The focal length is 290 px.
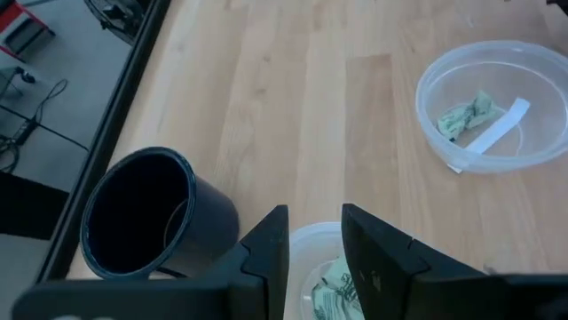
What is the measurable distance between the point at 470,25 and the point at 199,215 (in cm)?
33.0

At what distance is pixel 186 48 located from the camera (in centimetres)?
43.0

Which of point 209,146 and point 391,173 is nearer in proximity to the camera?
point 391,173

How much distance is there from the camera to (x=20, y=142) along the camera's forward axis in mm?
2153

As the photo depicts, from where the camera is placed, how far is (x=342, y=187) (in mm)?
266

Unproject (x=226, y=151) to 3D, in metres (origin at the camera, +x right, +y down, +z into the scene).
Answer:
(-0.067, -0.013, 0.325)

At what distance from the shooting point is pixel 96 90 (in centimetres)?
216.6

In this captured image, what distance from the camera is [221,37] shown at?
41.7 cm

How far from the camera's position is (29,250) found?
158.9 centimetres

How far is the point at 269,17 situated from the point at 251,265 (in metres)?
0.412

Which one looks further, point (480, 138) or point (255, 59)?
point (255, 59)

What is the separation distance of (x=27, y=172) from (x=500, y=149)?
2.644m

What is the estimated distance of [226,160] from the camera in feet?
1.048

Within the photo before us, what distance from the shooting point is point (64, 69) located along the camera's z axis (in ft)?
8.000

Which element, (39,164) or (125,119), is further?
(39,164)

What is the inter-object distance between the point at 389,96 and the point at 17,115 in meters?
3.023

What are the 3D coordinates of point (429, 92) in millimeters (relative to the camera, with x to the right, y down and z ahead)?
(116, -58, 232)
